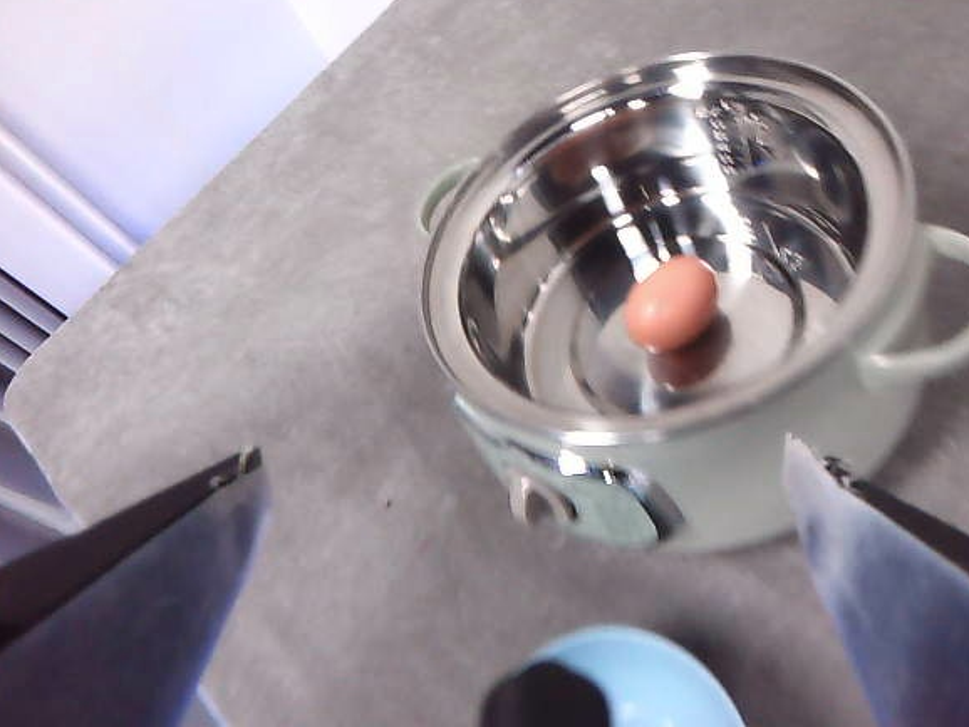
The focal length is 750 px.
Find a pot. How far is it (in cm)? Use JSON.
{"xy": [750, 164], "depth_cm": 42.1}
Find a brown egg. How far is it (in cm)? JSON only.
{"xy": [673, 307], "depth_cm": 38.8}
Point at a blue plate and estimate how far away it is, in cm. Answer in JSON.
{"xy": [652, 684], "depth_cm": 34.3}
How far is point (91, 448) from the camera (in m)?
0.639
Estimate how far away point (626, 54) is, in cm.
67.8
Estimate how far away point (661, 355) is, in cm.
43.4
